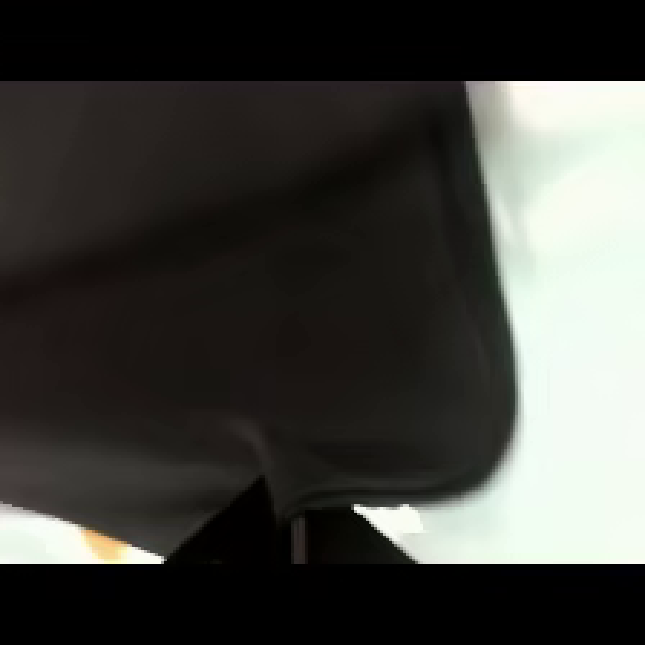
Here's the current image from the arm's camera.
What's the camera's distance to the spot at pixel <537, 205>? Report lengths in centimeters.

~17.5 centimeters.

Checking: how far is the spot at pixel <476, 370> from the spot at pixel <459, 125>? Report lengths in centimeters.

~7.4 centimeters.

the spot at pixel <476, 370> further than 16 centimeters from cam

Yes.

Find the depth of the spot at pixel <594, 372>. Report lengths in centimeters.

~18.6 centimeters.

